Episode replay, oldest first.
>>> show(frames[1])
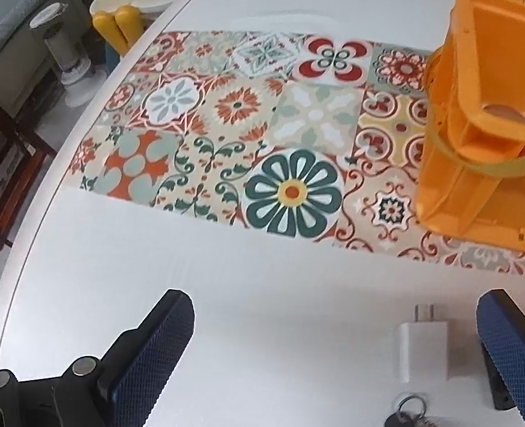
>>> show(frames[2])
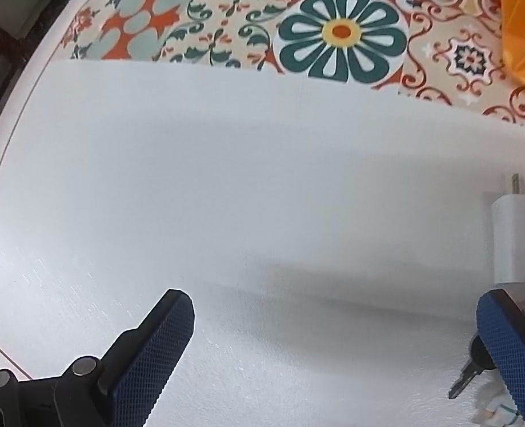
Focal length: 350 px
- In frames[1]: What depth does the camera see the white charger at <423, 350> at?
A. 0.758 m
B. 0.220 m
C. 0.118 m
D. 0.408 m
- B
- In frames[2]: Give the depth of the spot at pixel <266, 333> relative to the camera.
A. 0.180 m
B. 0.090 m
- A
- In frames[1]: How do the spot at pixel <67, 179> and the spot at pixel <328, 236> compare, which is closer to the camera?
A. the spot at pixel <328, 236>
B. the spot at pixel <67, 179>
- A
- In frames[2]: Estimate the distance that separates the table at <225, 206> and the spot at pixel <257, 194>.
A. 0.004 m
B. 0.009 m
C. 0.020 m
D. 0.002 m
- C
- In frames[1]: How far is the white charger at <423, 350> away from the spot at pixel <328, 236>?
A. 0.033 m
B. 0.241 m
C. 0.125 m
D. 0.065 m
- C
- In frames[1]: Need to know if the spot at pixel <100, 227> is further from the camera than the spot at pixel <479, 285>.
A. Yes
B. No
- A
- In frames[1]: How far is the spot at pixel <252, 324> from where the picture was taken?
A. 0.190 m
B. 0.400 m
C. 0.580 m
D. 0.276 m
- D
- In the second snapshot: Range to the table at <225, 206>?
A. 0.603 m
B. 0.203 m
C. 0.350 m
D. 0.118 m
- B
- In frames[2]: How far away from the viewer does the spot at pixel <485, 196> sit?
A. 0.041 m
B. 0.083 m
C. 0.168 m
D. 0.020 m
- C
